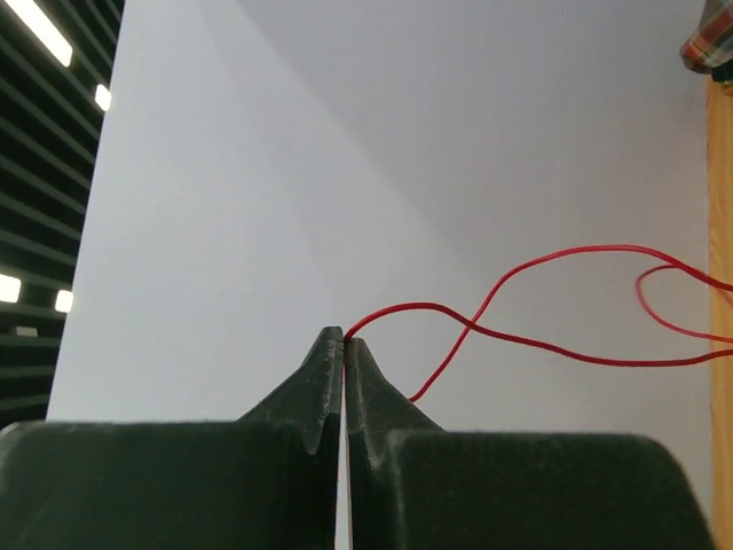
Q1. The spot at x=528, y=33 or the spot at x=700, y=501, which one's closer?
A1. spot at x=700, y=501

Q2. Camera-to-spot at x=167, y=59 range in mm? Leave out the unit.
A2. 752

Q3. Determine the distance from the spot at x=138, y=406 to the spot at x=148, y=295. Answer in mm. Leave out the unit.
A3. 155

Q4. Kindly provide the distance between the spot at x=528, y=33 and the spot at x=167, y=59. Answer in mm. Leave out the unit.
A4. 573

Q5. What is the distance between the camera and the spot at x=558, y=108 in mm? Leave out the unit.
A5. 787

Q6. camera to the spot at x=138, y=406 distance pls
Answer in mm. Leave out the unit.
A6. 669

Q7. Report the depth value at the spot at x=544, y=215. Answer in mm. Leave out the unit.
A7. 757

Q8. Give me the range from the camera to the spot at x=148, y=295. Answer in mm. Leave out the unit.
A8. 696

